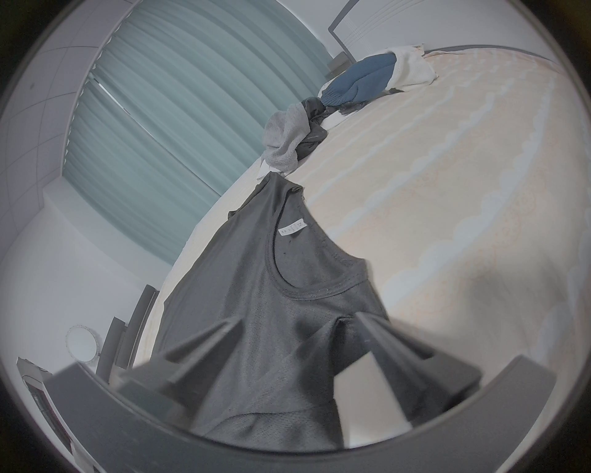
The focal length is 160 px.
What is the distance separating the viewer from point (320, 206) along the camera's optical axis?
18.7cm

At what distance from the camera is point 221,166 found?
1.412 metres

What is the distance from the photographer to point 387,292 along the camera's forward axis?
0.281ft

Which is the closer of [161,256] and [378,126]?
[378,126]

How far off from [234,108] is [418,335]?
5.506ft

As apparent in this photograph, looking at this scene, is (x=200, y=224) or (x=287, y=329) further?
(x=200, y=224)

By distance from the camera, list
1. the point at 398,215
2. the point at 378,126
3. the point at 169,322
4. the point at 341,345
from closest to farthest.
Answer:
the point at 341,345 → the point at 398,215 → the point at 378,126 → the point at 169,322

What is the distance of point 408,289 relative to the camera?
78 mm

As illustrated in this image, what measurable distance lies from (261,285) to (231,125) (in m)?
1.569

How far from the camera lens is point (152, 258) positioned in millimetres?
1997

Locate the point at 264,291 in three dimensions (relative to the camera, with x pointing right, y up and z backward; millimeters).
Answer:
(-31, -56, -156)

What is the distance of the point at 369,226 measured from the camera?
0.123 meters

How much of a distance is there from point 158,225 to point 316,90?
239.2cm

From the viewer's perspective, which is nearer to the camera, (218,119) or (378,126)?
(378,126)

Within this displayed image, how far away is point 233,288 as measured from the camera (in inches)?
7.64

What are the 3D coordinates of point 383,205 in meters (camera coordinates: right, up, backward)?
(0.076, 0.026, -0.125)

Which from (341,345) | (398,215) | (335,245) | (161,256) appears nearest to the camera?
(341,345)

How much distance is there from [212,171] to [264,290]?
5.456 feet

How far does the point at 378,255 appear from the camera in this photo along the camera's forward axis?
0.104 metres

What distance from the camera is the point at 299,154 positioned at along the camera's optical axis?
340 mm

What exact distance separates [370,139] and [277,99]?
1409 millimetres

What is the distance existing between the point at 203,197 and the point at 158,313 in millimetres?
1365

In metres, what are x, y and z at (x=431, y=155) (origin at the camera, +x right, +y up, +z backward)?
(0.130, 0.077, -0.113)
